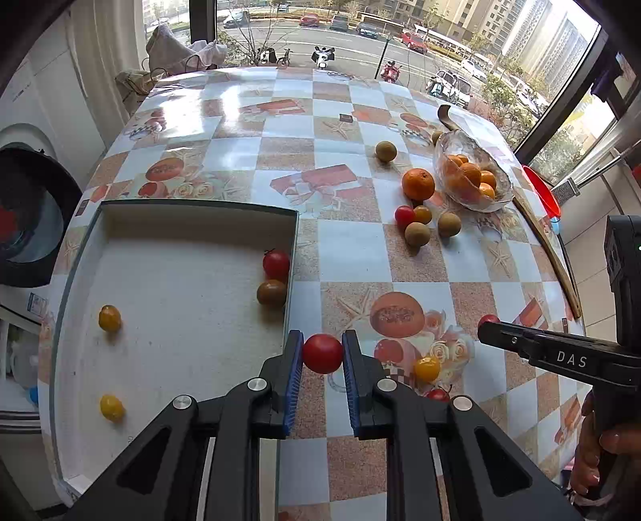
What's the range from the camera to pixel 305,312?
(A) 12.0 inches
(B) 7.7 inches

(B)

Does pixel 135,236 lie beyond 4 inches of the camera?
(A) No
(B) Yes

(B)

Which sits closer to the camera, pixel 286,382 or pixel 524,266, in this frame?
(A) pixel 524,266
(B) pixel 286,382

(B)

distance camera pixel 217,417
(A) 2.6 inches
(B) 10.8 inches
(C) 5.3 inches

(A)

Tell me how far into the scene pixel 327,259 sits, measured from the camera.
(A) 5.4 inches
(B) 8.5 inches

(B)

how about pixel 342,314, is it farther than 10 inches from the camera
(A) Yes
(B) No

(B)

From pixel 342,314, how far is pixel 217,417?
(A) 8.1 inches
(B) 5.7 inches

(B)

